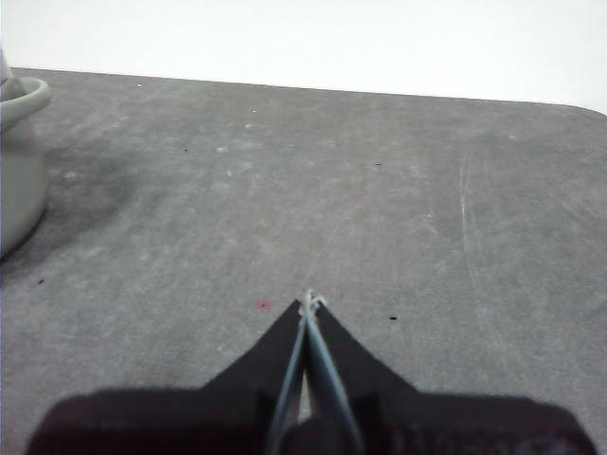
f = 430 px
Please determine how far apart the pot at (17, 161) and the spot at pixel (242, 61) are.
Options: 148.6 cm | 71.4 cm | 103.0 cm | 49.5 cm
49.5 cm

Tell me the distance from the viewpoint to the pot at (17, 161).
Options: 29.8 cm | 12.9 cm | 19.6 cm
29.8 cm

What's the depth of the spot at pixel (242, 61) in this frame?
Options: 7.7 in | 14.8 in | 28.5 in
28.5 in

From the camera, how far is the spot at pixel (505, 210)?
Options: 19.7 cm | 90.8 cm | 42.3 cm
42.3 cm

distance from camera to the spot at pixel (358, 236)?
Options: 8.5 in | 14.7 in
14.7 in

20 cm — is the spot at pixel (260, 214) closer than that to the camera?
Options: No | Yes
No

